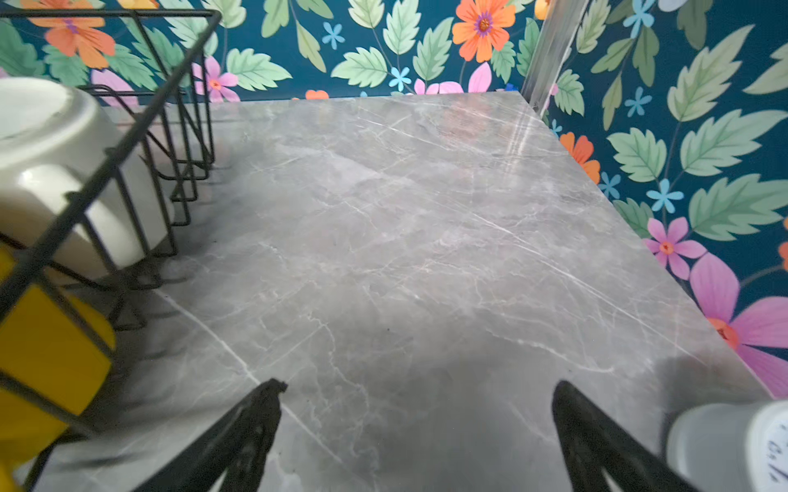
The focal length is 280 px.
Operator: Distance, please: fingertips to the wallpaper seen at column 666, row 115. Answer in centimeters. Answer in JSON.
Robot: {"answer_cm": 36.0}
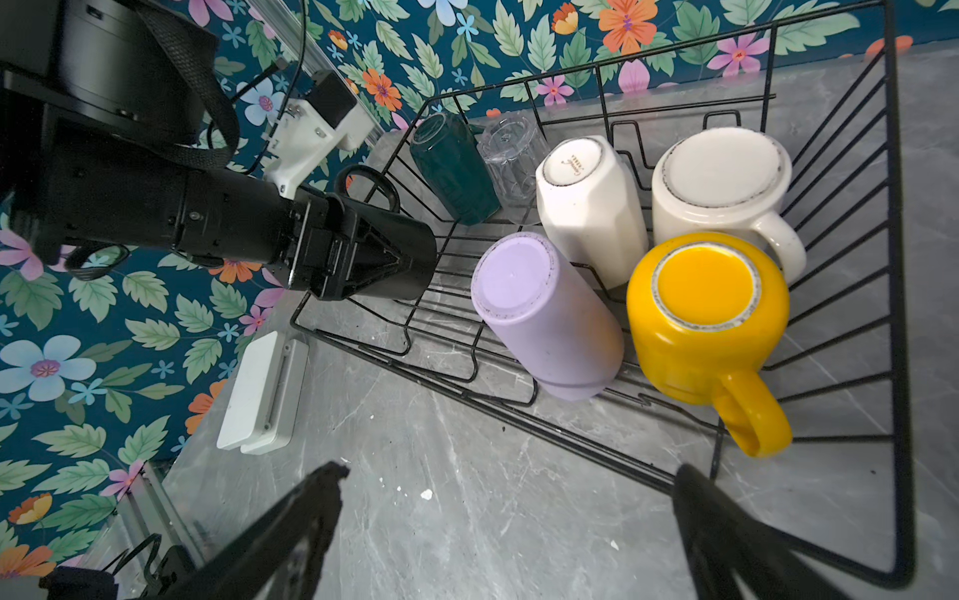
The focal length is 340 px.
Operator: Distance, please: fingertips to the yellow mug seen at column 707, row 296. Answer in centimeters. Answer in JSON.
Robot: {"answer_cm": 14.6}
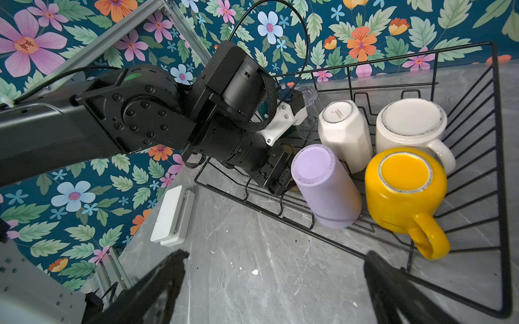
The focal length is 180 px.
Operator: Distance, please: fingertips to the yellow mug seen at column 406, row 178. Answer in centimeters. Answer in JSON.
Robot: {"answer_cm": 18.9}
